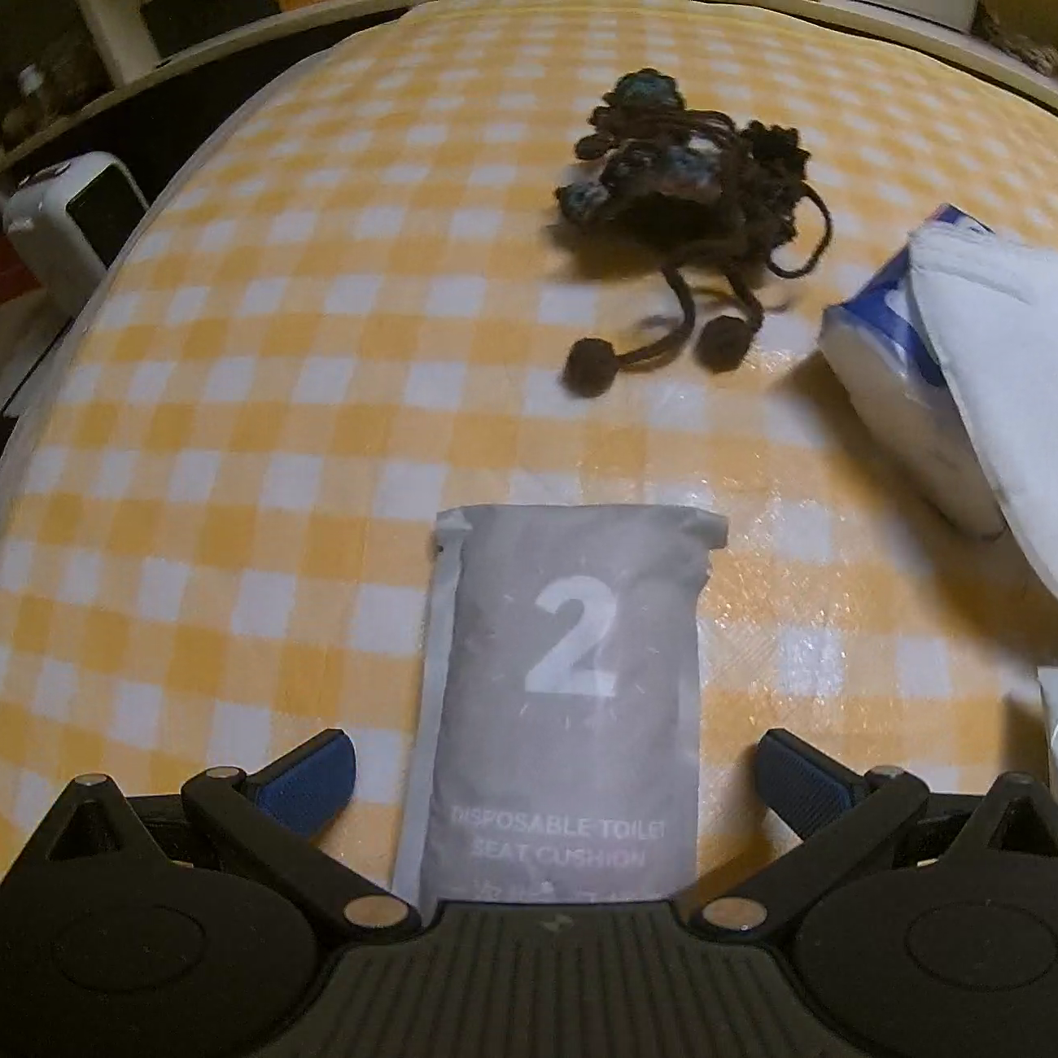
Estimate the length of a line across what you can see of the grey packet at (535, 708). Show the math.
True span ≈ 7.0 cm
Edges: (421, 698), (699, 724)
Span in pixels = √((699 - 421)² + (724 - 698)²) = 279 px
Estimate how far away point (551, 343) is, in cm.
19.1
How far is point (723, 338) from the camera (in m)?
0.184
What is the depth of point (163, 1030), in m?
0.035
